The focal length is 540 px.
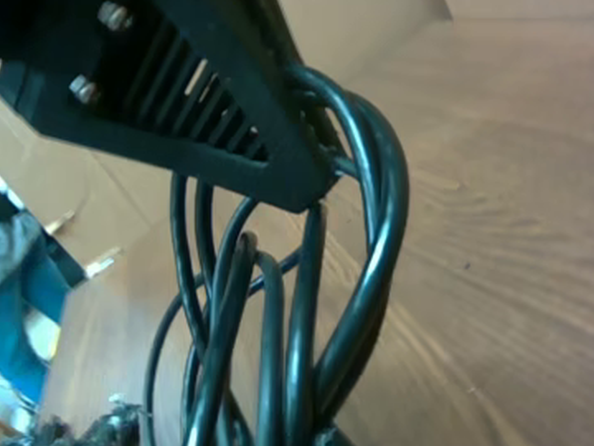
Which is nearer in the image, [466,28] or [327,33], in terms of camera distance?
[466,28]

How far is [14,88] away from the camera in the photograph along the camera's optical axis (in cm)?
13.0

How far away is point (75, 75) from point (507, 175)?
0.444 metres

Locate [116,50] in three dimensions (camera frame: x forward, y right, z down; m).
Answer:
(0.124, -0.043, -0.041)

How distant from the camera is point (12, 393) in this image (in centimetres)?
276.5

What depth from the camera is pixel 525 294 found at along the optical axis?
383mm

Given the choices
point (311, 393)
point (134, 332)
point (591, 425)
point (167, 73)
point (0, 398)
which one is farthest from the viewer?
point (0, 398)

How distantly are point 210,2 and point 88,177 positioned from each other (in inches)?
33.41

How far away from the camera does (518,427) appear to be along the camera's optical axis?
0.311 metres

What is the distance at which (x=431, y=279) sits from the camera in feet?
1.462

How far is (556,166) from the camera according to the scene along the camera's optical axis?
475 mm

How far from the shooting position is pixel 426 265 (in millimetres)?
463

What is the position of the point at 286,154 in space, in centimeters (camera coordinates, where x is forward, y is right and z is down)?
(12.7, -0.3, -1.6)

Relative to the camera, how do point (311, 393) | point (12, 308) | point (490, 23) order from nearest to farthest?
point (311, 393)
point (490, 23)
point (12, 308)

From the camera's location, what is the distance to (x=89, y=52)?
0.122 m

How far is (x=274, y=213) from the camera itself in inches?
27.80

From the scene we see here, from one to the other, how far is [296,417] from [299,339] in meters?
0.014

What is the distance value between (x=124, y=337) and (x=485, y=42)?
2.041ft

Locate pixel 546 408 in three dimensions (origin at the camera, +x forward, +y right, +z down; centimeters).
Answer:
(31.1, 13.7, 10.3)

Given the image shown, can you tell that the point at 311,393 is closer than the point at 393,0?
Yes

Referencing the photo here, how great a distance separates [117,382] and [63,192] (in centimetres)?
42.7

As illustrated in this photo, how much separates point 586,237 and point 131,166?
70.8 centimetres
